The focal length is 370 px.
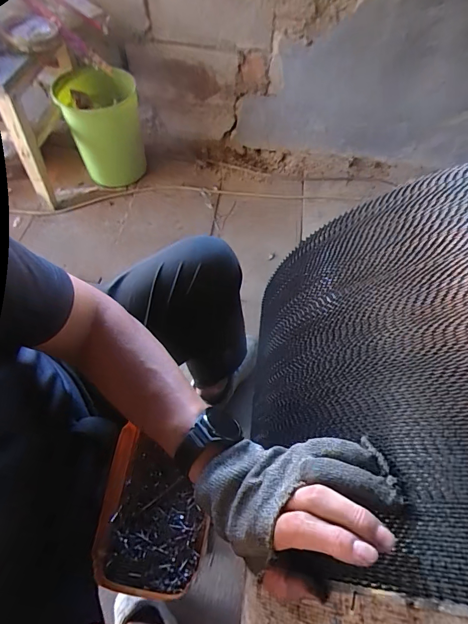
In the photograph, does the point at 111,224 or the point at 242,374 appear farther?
the point at 111,224

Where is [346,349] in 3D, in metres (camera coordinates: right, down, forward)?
(0.112, 0.037, 0.369)

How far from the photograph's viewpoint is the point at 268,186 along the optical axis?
1325 mm

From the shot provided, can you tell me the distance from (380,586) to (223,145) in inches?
57.13

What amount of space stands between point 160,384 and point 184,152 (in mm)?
1168

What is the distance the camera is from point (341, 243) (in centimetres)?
43.8

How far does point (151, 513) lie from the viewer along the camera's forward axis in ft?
1.494

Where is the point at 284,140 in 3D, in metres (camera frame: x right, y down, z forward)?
(0.188, -0.629, 1.372)

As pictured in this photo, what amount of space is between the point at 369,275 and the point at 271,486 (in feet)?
0.740

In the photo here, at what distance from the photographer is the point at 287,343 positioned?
0.452 metres

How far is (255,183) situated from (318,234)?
93.4 centimetres

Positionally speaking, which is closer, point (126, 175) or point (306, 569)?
point (306, 569)

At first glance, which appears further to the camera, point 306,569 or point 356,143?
point 356,143

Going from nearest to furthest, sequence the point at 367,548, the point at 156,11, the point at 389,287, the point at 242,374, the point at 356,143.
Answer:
the point at 367,548 → the point at 389,287 → the point at 242,374 → the point at 156,11 → the point at 356,143

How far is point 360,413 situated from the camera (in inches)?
13.01

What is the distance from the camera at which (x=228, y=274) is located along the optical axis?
60.8 centimetres

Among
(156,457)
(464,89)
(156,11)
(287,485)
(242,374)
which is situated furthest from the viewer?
(464,89)

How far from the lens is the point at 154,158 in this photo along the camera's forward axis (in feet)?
4.217

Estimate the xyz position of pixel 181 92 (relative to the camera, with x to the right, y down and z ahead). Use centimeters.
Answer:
(-18.0, -75.3, 128.1)

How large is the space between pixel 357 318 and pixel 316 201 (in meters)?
1.097

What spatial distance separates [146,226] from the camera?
4.082ft

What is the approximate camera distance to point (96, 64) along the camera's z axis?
40.80 inches

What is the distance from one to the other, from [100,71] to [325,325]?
106.3 centimetres
